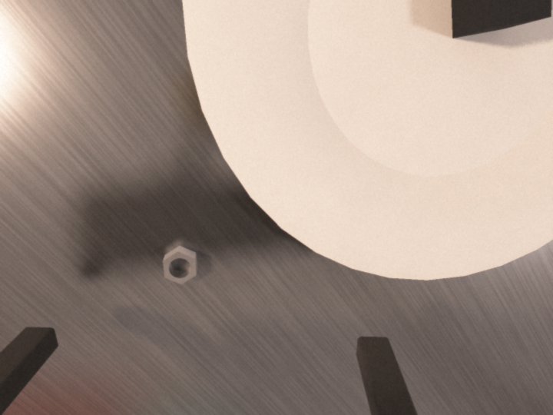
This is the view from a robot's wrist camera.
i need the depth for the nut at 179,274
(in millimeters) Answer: 156
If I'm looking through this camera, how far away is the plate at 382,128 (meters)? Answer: 0.152
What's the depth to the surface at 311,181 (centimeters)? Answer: 14.6
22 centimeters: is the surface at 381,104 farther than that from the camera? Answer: No
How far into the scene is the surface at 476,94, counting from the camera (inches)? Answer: 6.1
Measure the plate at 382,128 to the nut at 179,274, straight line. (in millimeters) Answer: 104
